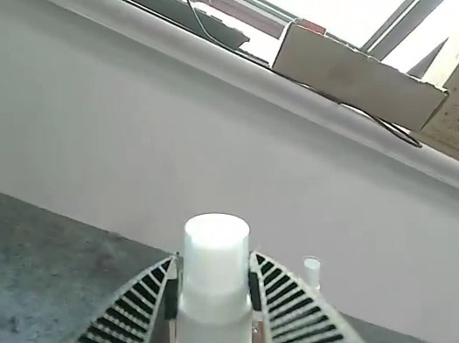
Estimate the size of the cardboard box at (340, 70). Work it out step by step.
Physical size: about 17.1 cm
Opposite edges: (281, 44), (433, 113)
Apparent size = sqrt((433 - 281)^2 + (113 - 44)^2) = 167 px
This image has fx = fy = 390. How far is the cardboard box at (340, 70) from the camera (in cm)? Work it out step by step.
Distance = focal length * physical size / apparent size = 390 * 17.1 / 167 = 39.9 cm
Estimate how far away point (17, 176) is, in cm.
49.3
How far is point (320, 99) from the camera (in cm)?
40.6
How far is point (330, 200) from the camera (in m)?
0.519
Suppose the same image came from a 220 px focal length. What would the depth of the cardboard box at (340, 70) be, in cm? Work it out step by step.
Distance = focal length * physical size / apparent size = 220 * 17.1 / 167 = 22.5 cm
